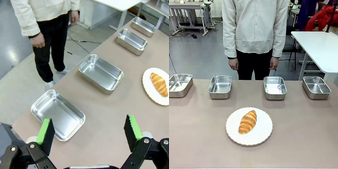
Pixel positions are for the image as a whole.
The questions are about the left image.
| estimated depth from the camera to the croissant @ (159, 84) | 55.9 centimetres |
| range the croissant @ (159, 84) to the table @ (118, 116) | 26.9 centimetres |
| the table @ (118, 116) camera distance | 50.6 centimetres |
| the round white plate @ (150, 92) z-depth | 56.2 centimetres |
